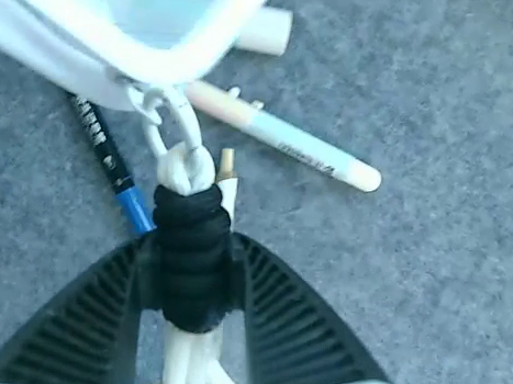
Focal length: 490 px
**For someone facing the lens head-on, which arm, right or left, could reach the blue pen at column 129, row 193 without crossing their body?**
right

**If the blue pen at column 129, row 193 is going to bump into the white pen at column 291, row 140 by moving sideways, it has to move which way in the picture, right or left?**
right

